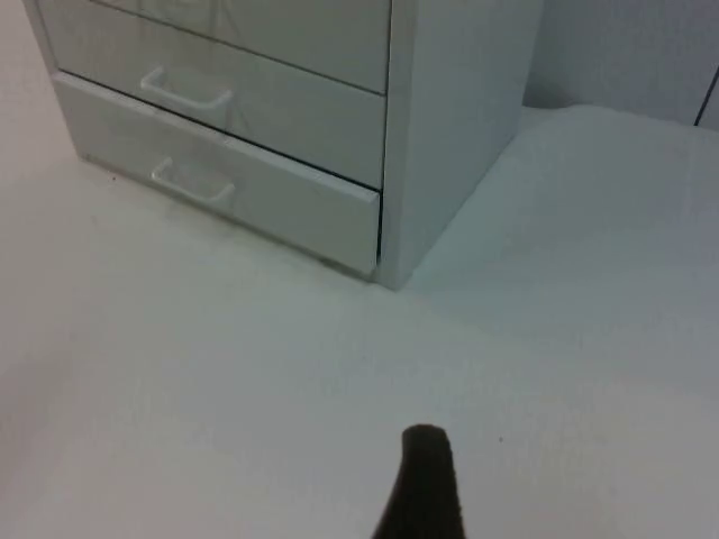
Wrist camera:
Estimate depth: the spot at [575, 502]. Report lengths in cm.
42.0
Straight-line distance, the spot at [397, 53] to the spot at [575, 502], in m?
0.289
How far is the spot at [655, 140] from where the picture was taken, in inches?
27.5
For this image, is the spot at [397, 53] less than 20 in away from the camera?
Yes
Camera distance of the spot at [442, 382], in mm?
481
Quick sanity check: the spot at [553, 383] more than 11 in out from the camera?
Yes
